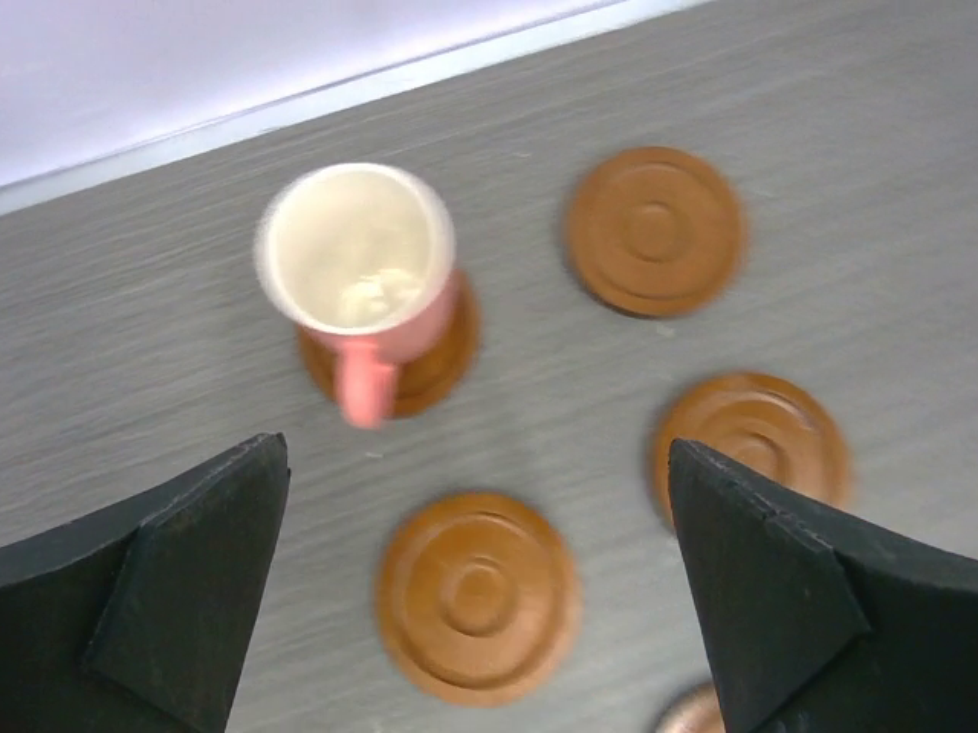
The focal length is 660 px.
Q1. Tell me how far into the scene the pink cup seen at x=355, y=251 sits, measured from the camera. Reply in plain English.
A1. Depth: 0.332 metres.

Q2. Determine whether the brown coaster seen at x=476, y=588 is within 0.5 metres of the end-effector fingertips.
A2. yep

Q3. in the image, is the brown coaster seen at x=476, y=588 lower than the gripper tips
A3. Yep.

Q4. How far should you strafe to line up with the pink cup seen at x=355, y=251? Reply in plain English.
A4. Roughly 0.064 metres to the left for the pink cup seen at x=355, y=251.

